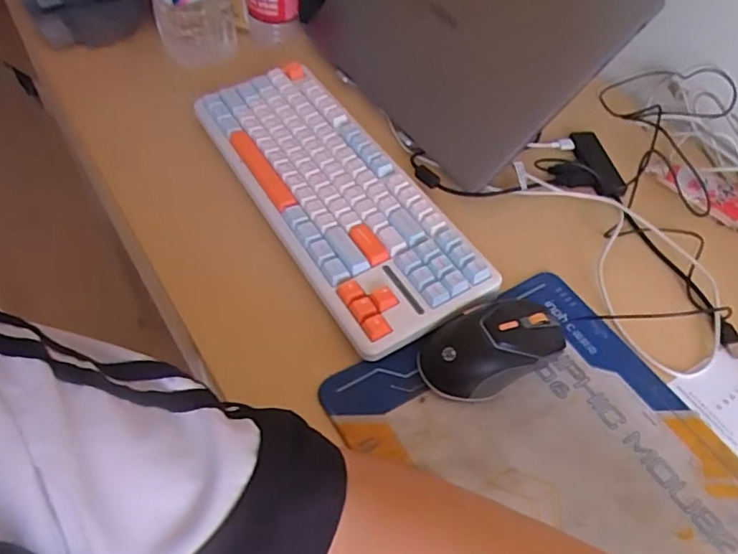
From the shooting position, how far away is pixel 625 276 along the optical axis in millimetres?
511

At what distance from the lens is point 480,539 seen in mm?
264

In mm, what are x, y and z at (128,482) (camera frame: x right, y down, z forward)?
(-106, 91, 246)

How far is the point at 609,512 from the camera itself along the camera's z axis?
1.224 ft

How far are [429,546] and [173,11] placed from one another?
2.111ft

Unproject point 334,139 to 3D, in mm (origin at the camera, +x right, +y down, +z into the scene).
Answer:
(-35, -139, 563)

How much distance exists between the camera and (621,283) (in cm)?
50.3

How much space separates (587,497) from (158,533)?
0.912 ft

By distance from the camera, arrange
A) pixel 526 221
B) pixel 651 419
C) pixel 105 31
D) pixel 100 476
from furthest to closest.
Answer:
pixel 105 31 > pixel 526 221 > pixel 651 419 > pixel 100 476

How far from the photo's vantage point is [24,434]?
0.222m

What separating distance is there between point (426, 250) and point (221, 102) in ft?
0.983

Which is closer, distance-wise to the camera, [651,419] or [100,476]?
[100,476]

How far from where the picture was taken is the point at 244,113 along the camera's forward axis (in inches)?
23.44

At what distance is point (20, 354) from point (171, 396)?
0.073 meters

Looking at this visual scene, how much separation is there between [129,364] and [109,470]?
0.189ft

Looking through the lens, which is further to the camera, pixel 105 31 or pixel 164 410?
pixel 105 31

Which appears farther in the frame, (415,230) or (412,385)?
(415,230)

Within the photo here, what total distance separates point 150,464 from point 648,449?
34.5cm

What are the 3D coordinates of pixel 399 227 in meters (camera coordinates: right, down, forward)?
(0.027, -0.043, 0.487)

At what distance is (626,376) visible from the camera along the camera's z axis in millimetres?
450

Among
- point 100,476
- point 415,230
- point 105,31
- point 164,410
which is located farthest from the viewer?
point 105,31

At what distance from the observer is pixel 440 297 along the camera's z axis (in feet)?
1.472

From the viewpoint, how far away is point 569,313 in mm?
489
